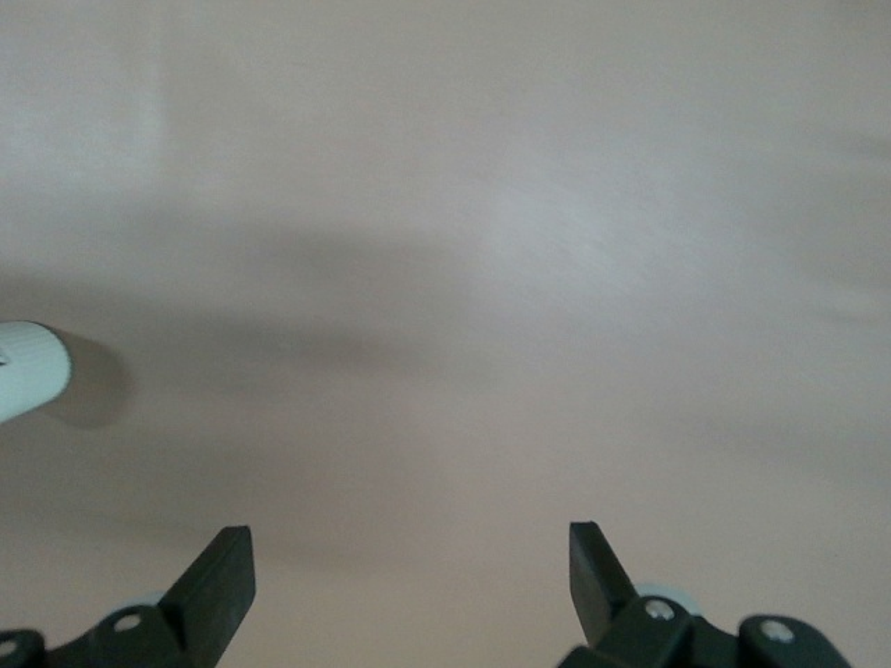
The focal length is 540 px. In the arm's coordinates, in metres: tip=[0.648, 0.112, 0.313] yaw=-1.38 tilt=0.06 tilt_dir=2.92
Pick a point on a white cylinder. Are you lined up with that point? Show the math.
White cylinder: pixel (35, 362)
Where the gripper would land: (441, 345)
Gap right in the picture ≈ -0.328 m
Gap up in the picture ≈ -0.003 m
Picture right, in the arm's axes = (cos(yaw), sin(yaw)) = (cos(-1.38), sin(-1.38)) = (0.190, -0.982)
Picture up, in the arm's axes = (-sin(yaw), cos(yaw)) = (0.982, 0.190)
Move = gap right × picture right + gap up × picture up = -0.328 × (0.190, -0.982) + (-0.003) × (0.982, 0.190) = (-0.065, 0.322) m
Target = tip + move = (0.648, 0.112) + (-0.065, 0.322) = (0.583, 0.434) m
Distance to move = √((-0.065)² + 0.322²) = 0.328 m
Lined up (within 0.02 m)? 0.328 ≥ 0.02, so no
